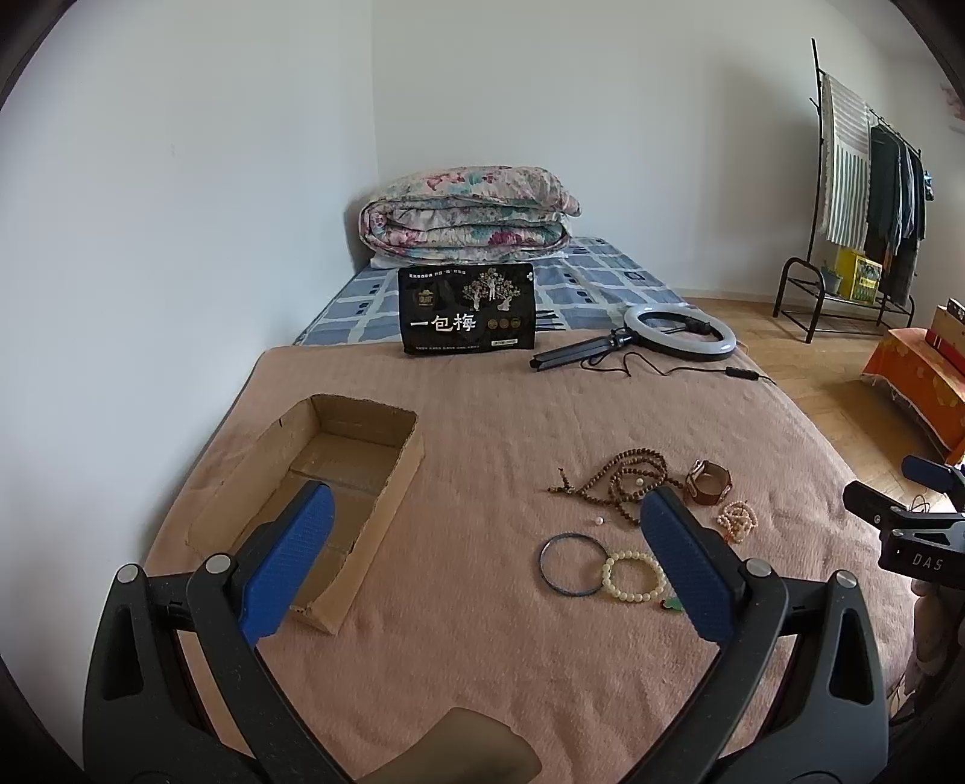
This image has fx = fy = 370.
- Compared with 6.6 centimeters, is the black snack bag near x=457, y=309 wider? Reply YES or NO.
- YES
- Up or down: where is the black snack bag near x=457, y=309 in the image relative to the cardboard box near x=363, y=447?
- up
